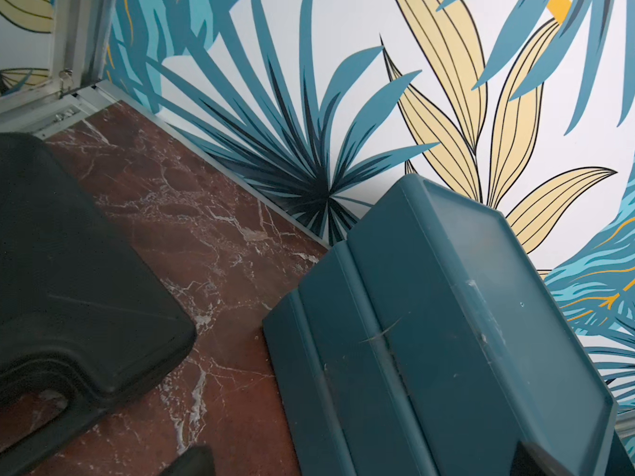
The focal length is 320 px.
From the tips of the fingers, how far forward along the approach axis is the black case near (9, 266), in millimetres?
102 millimeters
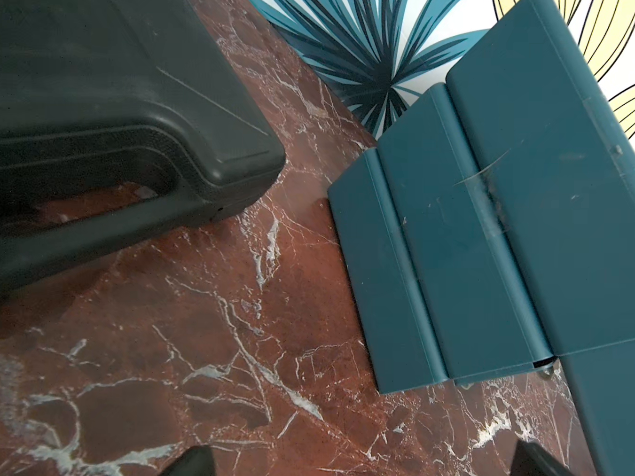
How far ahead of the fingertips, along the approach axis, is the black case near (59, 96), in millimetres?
94 millimeters
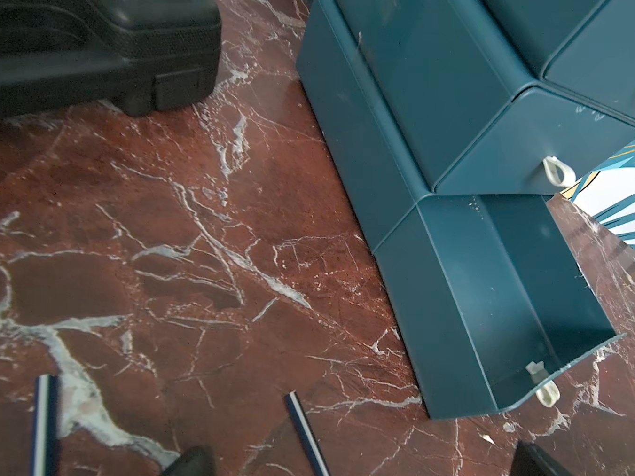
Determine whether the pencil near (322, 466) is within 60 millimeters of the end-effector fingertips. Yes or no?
no
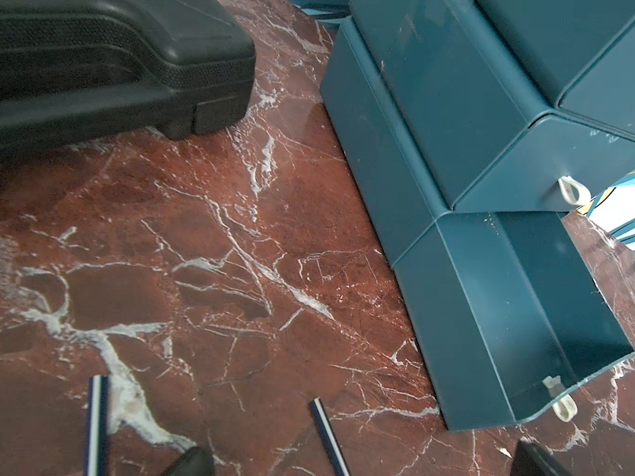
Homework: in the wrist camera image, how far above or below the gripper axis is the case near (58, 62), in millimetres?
109 millimeters up
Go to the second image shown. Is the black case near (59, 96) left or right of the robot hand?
left
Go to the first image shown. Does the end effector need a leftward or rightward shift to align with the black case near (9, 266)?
left
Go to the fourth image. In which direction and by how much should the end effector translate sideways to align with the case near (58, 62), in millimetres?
168 millimeters left
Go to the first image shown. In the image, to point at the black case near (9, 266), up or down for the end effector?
up
